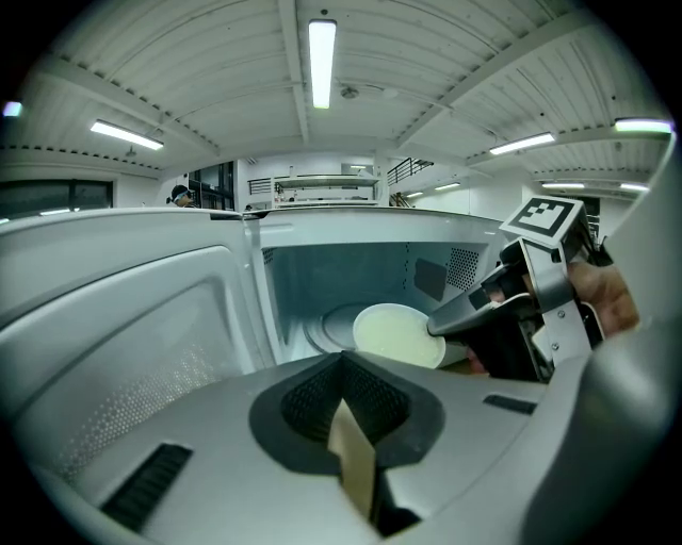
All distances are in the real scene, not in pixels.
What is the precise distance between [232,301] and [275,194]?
303.5cm

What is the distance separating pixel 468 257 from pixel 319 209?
0.234 meters

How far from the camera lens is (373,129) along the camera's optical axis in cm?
248.3

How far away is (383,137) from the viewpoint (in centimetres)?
279.4

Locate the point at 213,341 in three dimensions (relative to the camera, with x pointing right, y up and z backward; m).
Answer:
(-0.091, -0.051, -0.094)

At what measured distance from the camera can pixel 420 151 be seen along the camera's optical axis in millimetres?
2968

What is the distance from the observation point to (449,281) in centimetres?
25.9

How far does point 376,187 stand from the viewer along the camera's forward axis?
3.083 m

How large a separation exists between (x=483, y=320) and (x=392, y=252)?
0.334 meters

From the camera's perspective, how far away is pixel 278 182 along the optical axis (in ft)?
8.368

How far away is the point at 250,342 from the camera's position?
0.136m

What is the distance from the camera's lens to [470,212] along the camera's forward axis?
398.3cm

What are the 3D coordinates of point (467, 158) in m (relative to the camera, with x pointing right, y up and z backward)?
(3.279, 2.929, -2.987)

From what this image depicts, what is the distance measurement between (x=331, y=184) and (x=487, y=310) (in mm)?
3346

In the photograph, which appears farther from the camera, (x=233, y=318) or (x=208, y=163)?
(x=208, y=163)

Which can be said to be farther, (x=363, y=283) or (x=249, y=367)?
(x=363, y=283)

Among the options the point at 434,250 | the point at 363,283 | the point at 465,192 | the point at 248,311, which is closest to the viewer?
the point at 248,311

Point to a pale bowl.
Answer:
[395, 332]

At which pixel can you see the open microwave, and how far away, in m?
(352, 265), 0.436 m
